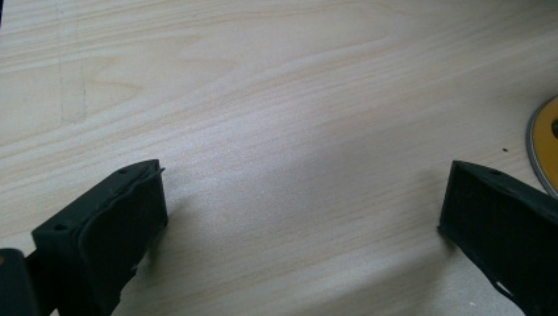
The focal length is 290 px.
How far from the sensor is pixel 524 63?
0.143 metres

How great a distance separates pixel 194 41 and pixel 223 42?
0.048 ft

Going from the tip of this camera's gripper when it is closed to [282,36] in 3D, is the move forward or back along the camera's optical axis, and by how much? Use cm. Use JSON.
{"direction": "forward", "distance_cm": 3.6}

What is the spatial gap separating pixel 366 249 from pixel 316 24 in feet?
0.380

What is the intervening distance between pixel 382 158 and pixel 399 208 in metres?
0.022

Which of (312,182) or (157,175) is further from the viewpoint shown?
(312,182)

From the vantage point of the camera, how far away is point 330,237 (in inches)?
4.25

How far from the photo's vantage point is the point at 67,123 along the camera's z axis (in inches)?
4.84

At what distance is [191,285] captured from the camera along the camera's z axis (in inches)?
3.95

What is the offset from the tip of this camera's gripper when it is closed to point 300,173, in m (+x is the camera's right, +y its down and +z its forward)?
(-0.001, 0.000, 0.005)

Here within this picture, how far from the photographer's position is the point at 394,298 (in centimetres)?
10.1

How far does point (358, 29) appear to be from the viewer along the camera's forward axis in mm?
151

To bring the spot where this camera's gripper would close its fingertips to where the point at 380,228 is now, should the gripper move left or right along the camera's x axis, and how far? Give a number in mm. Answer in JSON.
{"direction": "right", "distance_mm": 29}

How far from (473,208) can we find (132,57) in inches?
6.06

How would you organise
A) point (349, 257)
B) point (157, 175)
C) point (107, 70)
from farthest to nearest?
point (107, 70) → point (349, 257) → point (157, 175)

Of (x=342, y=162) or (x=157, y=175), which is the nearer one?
(x=157, y=175)

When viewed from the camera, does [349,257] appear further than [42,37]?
No

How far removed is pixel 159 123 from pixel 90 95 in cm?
3.7

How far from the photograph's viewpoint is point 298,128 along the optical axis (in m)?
0.126

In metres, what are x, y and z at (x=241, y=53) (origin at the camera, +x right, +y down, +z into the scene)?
(-0.018, -0.052, 0.143)

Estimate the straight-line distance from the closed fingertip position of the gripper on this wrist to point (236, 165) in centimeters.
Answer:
2.9

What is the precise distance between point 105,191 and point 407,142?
0.376 feet

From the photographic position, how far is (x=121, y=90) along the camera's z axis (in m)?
0.131

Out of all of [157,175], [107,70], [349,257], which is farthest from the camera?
[107,70]

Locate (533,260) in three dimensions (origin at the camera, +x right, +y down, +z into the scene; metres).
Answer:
(0.058, 0.023, 0.064)

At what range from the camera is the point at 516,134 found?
0.129m

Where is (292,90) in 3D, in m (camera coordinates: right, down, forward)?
(0.007, -0.032, 0.135)
